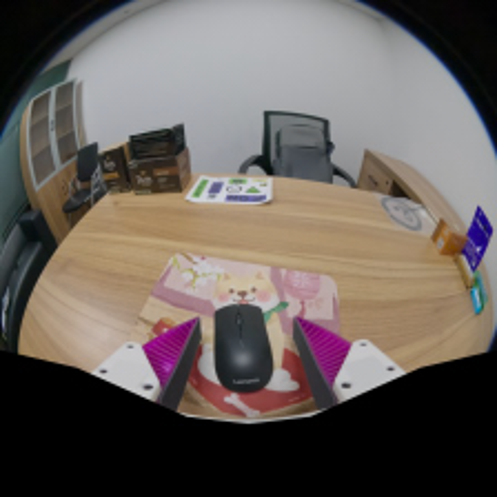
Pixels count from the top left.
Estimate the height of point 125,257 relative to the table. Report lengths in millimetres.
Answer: About 0 mm
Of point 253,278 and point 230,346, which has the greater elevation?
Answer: Point 230,346
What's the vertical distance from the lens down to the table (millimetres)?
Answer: About 228 mm
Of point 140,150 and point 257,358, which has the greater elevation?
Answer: Point 140,150
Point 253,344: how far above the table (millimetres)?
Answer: About 35 mm
